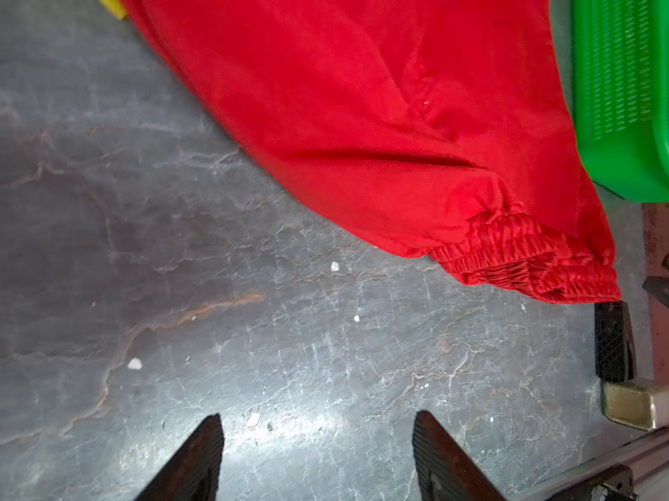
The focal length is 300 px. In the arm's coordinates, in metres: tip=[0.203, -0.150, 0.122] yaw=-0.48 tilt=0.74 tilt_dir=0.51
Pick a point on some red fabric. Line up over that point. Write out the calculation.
Red fabric: pixel (395, 106)
Going straight down, the gripper lands at: (238, 365)
Gap right in the picture: about 0.103 m
Gap up in the picture: about 0.177 m
Picture right, in the arm's axes = (cos(yaw), sin(yaw)) = (cos(-0.48), sin(-0.48)) = (0.887, -0.462)
Picture up, in the arm's axes = (-sin(yaw), cos(yaw)) = (0.462, 0.887)
Move = gap right * picture right + gap up * picture up = 0.103 * (0.887, -0.462) + 0.177 * (0.462, 0.887) = (0.173, 0.109) m
Target = tip + move = (0.203, -0.150) + (0.173, 0.109) = (0.376, -0.041) m
Distance to move = sqrt(0.173^2 + 0.109^2) = 0.204 m
Lined up to begin with (within 0.02 m)? 0.204 >= 0.02, so no
